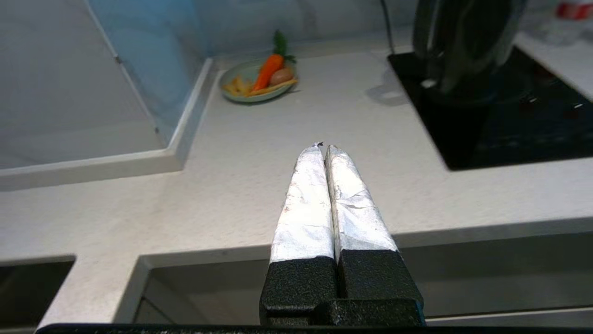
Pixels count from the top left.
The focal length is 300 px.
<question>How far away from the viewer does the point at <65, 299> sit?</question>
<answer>Around 40.4 cm</answer>
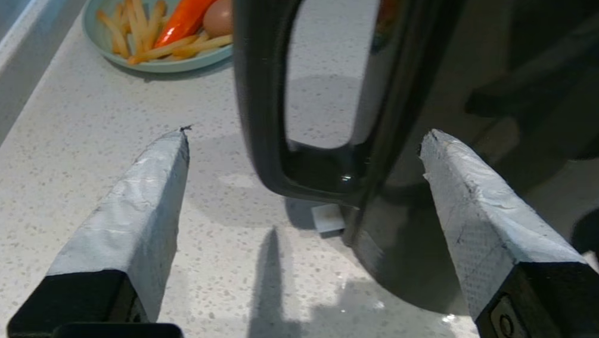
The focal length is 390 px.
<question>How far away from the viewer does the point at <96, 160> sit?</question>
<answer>Around 31.1 cm</answer>
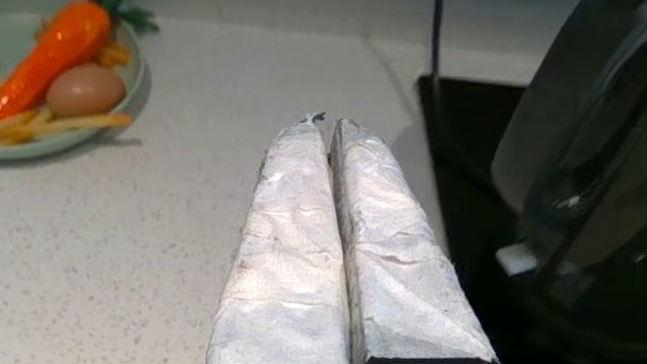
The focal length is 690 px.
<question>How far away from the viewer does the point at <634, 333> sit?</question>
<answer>Around 43.5 cm</answer>
